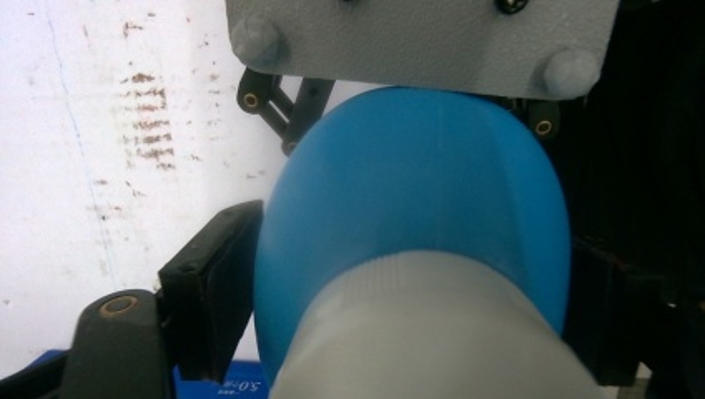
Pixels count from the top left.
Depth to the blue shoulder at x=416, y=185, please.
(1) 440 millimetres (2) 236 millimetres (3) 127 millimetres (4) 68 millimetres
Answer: 4
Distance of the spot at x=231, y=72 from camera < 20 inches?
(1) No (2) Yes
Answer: 2
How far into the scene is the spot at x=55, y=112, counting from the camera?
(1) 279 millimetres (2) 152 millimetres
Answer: 1
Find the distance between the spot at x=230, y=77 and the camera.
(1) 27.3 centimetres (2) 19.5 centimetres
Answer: 1
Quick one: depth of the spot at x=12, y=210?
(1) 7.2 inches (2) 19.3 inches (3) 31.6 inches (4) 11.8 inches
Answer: 4
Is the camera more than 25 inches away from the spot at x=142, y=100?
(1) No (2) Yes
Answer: 1
